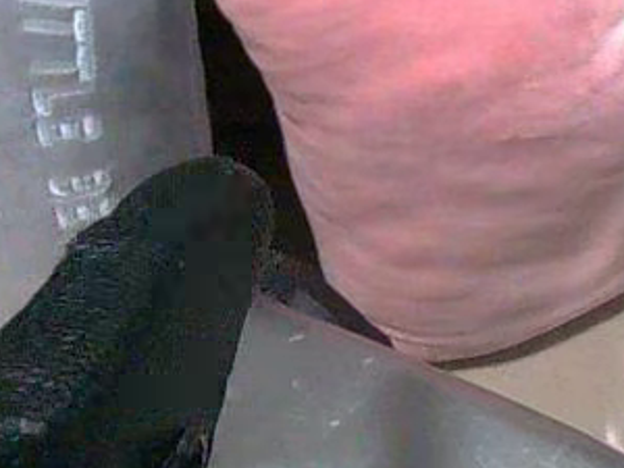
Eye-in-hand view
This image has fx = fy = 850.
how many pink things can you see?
just one
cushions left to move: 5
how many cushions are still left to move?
5 cushions
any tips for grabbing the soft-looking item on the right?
pinch a fold of the fabric near an edge and lift gently, since it looks soft and will squash.
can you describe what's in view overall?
a large pink cushion-like item fills the upper right, resting near a pale, slightly shiny surface. on the left there's a grey piece with raised lettering and a dark, rounded, textured shape in front of it. another smooth grey piece sticks in from the bottom.
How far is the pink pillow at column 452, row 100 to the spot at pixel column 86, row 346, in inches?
12.3
